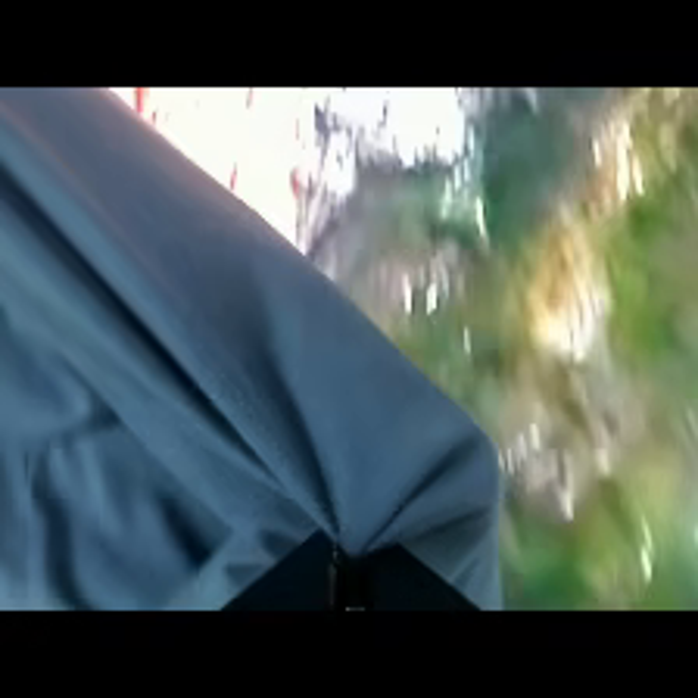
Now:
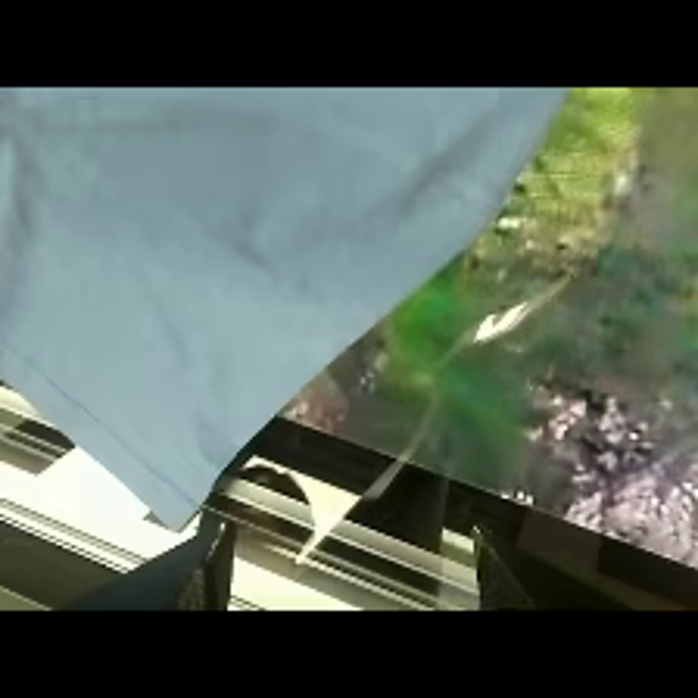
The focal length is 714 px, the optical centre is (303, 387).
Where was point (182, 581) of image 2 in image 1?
on the gripper
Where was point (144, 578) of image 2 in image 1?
on the gripper
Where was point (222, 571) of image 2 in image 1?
on the gripper
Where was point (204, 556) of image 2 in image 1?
on the gripper
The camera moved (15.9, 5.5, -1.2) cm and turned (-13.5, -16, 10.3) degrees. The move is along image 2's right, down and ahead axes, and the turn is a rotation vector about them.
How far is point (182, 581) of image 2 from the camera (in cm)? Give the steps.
Match in image 1: it moves with the camera, so can't triangulate
Depth by eye ≈ 15.3 cm
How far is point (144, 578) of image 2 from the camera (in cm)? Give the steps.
Match in image 1: it moves with the camera, so can't triangulate
Depth by eye ≈ 15.0 cm
